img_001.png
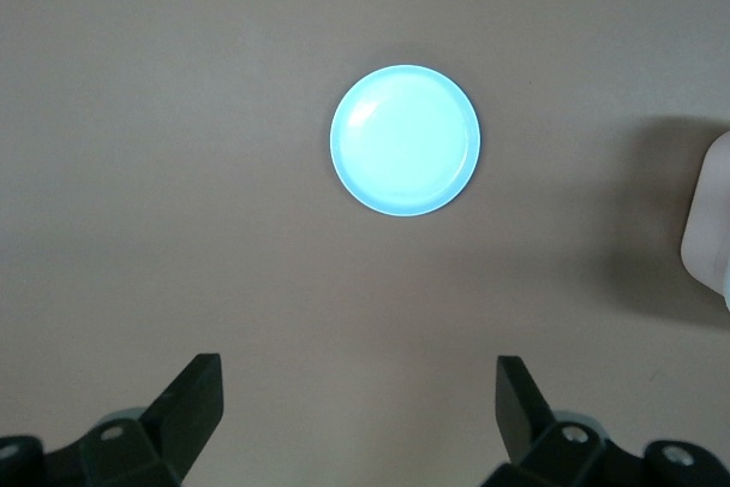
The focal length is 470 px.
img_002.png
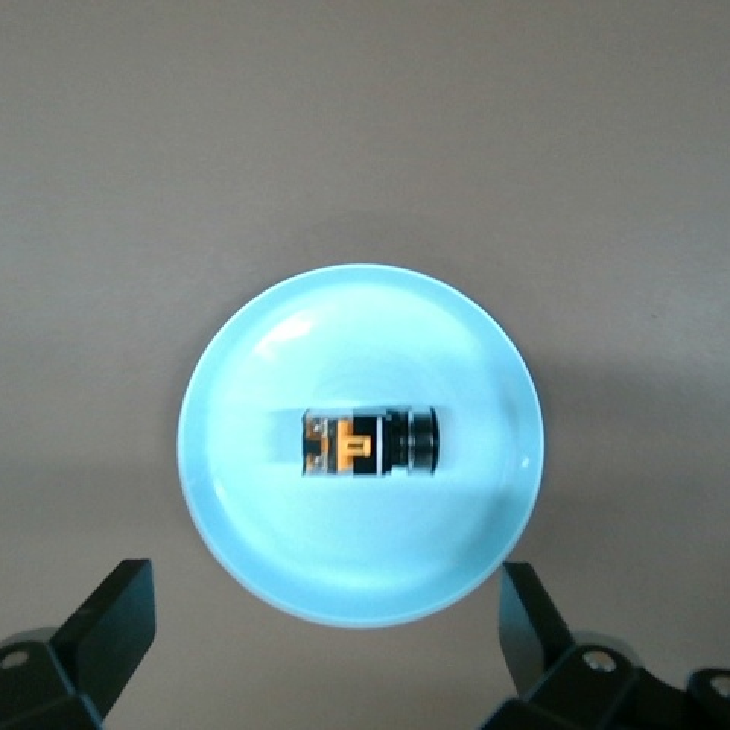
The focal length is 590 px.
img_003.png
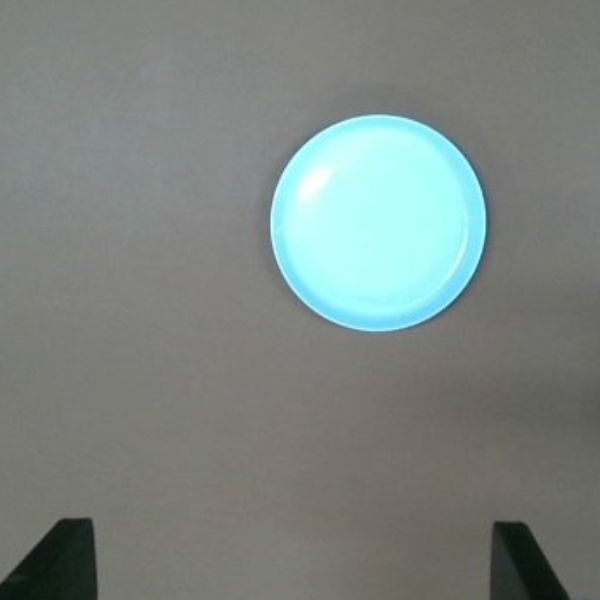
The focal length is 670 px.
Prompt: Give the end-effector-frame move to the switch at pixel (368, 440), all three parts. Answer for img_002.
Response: 0.5 inches to the right, then 0.8 inches up, then 4.6 inches forward

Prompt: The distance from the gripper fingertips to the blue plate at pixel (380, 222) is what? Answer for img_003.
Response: approx. 17.7 inches

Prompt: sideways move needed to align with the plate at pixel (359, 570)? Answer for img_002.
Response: 0.3 inches to the right

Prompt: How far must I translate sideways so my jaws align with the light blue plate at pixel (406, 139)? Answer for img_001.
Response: 1.3 inches to the right

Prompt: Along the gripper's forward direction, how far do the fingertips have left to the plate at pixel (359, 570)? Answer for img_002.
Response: approx. 5.7 inches

